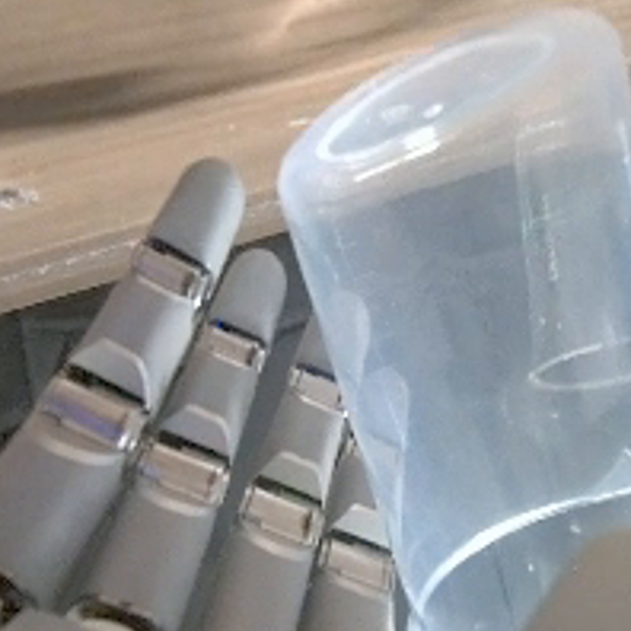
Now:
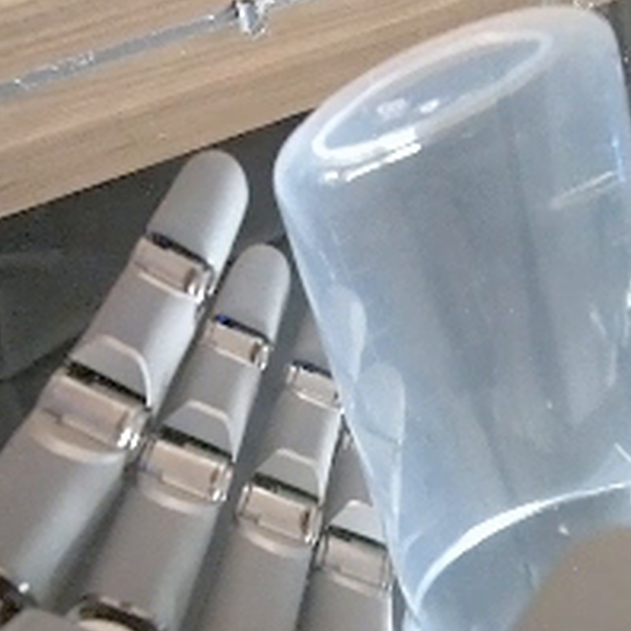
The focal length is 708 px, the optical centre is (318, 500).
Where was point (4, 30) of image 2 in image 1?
[136, 230]
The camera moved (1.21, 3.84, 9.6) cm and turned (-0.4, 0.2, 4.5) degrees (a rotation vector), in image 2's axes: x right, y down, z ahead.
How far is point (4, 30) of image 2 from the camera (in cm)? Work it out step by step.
In image 1: (136, 230)
Lens distortion: small, but non-square pixels can throw off triangulation
Depth by eye ≈ 25.7 cm
